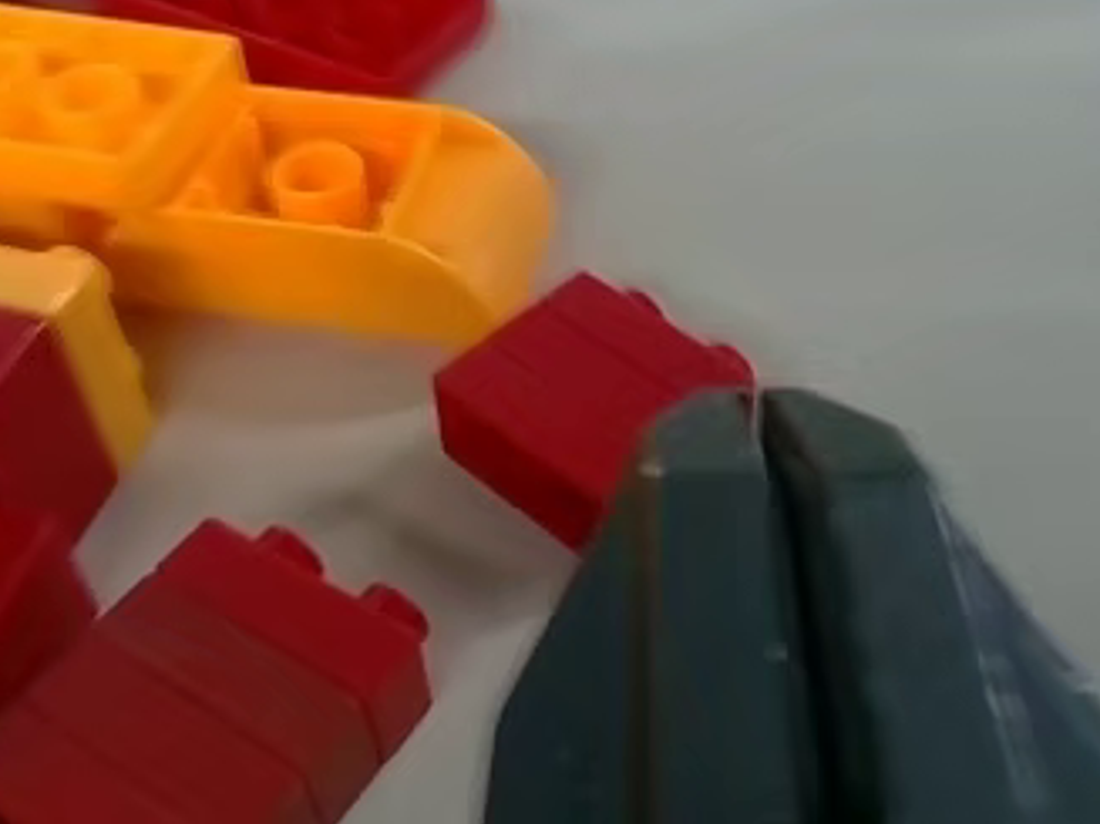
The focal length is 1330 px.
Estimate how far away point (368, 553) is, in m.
0.161
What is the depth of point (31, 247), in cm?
18.9
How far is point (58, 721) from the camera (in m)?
0.131
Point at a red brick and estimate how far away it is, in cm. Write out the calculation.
Pixel: (560, 408)
Opposite edges: (483, 486), (665, 315)
Size in pixels = √((665 − 483)² + (486 − 315)²) = 250 px
True size ≈ 3.2 cm
Distance = focal length × true size / size in pixels = 1330 × 3.2 / 250 = 17.0 cm
